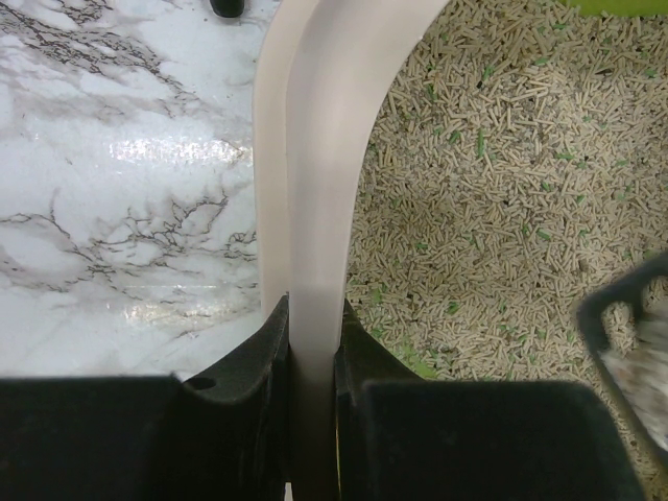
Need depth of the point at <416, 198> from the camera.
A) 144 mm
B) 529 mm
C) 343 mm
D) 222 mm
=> D
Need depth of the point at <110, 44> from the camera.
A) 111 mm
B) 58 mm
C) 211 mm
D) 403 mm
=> C
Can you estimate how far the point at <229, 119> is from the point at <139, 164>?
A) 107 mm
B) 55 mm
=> B
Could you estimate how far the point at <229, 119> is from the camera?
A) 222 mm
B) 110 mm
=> A
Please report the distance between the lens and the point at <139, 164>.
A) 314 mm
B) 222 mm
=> B
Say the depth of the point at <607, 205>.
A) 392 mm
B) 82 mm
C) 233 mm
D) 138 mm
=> C
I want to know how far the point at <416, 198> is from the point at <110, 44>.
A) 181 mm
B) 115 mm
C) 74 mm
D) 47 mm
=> A
